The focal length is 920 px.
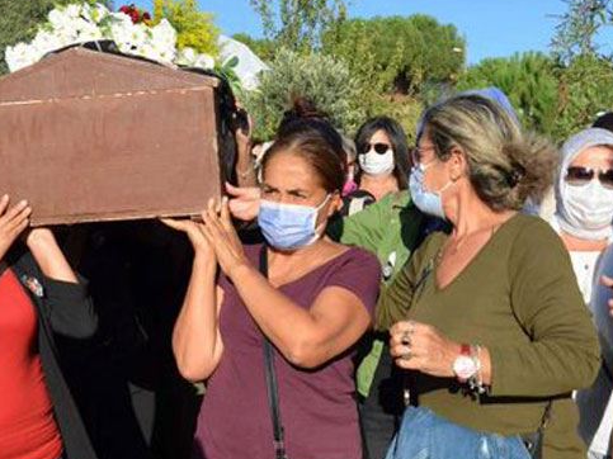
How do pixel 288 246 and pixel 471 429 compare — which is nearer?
pixel 471 429

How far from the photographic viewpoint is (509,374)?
7.91ft

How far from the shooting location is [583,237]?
3645mm

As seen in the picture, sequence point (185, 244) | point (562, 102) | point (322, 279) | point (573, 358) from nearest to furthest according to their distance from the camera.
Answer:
point (573, 358)
point (322, 279)
point (185, 244)
point (562, 102)

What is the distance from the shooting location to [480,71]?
23444 millimetres

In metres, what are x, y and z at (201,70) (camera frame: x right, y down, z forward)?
(-0.35, -0.54, 3.07)

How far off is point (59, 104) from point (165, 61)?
506 mm

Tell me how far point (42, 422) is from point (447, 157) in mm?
1601

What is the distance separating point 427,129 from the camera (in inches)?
114

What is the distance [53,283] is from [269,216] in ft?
2.50

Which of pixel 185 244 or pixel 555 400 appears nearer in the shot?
pixel 555 400

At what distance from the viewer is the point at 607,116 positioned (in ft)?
15.3

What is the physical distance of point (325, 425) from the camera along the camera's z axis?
2.76 meters

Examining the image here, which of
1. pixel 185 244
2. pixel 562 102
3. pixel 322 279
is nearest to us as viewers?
pixel 322 279

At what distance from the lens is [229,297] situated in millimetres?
2953

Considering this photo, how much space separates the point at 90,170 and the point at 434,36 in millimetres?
57193

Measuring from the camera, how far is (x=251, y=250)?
10.3 ft

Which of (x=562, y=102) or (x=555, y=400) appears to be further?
(x=562, y=102)

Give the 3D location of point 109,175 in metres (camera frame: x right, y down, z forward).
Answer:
(-0.57, -0.16, 2.62)

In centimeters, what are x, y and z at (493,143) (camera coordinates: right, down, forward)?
(55, -25, 275)

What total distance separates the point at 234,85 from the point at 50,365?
135cm

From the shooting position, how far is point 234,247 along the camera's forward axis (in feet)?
9.11

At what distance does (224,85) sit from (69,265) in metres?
0.83
